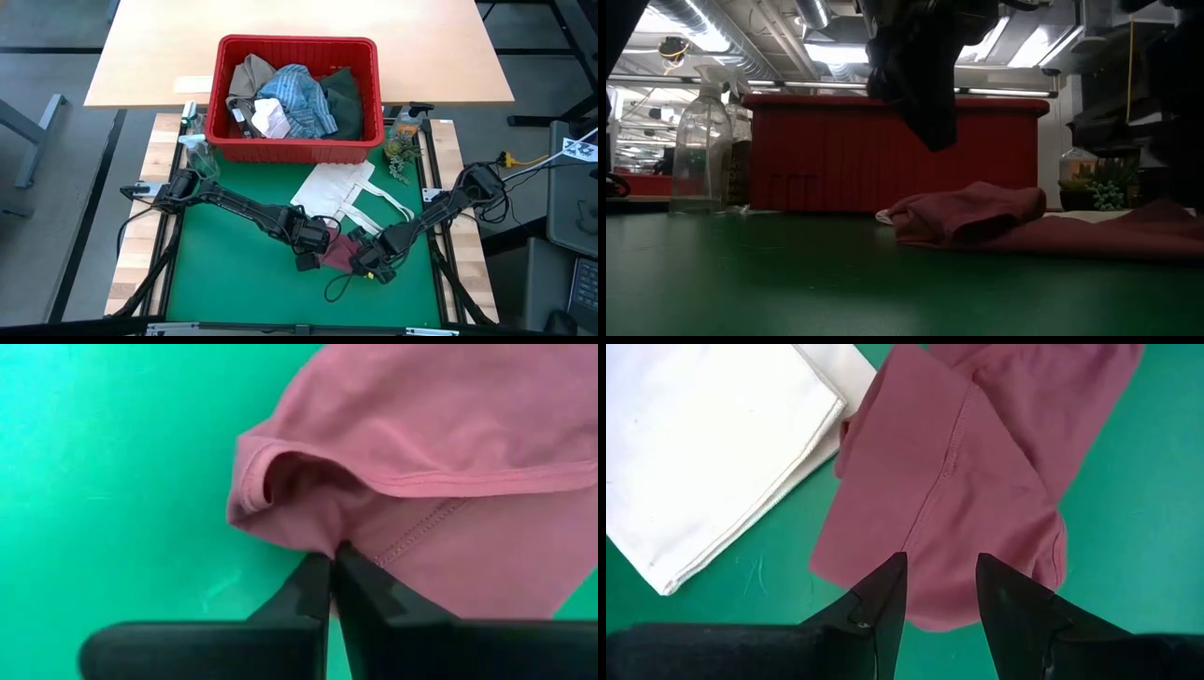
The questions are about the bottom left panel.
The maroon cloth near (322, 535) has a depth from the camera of 98 mm.
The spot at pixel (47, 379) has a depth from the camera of 93 mm.
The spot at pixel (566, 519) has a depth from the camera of 102 mm.
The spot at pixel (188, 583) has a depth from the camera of 106 mm.
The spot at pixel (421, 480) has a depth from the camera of 96 mm.
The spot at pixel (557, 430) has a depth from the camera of 96 mm.
